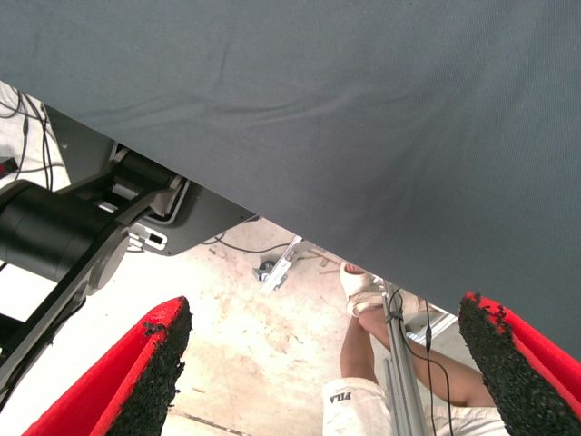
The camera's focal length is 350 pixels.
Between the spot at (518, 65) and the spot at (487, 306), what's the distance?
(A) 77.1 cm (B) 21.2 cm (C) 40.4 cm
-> B
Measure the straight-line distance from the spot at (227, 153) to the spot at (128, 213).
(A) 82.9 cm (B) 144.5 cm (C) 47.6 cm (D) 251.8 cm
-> C
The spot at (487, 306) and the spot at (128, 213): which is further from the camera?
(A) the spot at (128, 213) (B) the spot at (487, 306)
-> A
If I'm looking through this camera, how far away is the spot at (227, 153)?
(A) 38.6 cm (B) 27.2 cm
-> B
